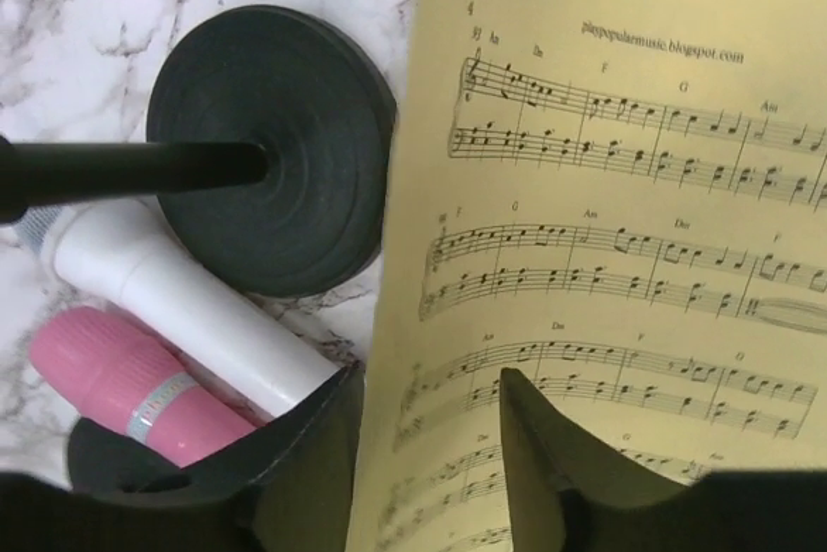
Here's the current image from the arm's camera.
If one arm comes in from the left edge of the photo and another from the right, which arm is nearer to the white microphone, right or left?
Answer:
left
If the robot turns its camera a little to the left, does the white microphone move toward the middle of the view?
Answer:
yes
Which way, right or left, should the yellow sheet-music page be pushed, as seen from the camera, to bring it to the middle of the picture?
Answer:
left
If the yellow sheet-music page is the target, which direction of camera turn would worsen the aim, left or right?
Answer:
left
